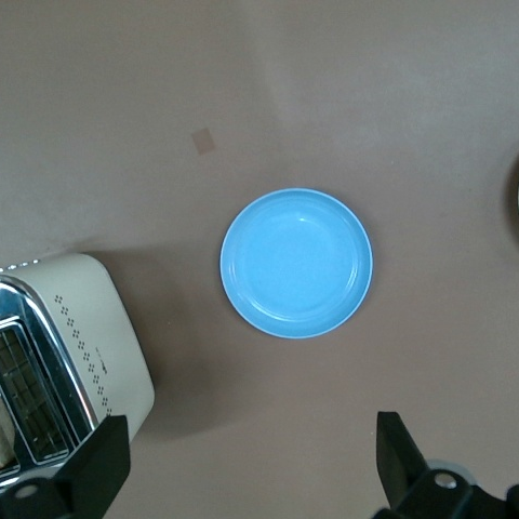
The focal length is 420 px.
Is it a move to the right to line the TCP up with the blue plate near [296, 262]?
yes
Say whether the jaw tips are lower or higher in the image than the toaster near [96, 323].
lower
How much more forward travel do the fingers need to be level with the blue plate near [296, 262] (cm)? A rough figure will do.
40 cm
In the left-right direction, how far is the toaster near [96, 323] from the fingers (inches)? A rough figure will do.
8 in to the left
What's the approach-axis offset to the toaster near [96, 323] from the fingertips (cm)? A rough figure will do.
31 cm
